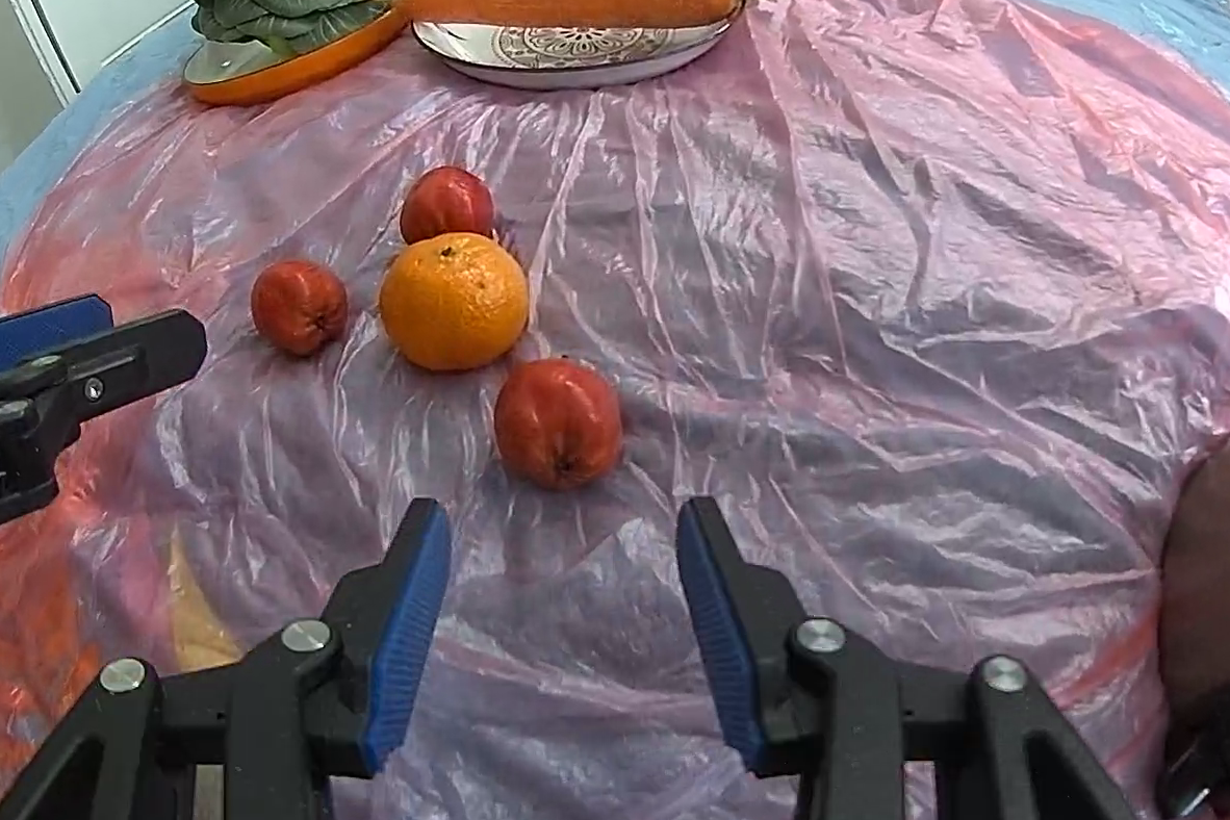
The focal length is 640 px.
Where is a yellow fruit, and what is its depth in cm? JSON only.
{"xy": [451, 300], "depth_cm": 18.0}
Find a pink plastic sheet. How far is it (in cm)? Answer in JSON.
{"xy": [924, 276], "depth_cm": 17.8}
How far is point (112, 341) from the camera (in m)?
0.12
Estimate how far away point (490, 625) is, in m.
0.14
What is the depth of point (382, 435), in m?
0.18
